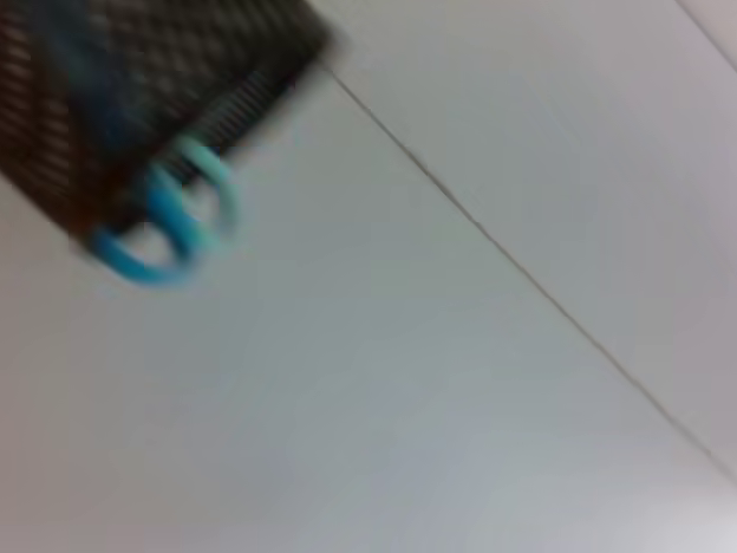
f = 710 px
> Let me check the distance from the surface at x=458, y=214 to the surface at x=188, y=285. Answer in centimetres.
Looks like 19.7 centimetres.
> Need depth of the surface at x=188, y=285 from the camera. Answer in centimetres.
That's 35.7 centimetres.
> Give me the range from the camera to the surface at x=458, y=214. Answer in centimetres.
Around 47.7 centimetres.
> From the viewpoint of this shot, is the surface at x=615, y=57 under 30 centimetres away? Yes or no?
no
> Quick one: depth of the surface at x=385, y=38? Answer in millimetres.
500 millimetres.
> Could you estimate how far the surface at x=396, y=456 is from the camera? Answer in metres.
It's about 0.391 metres away.
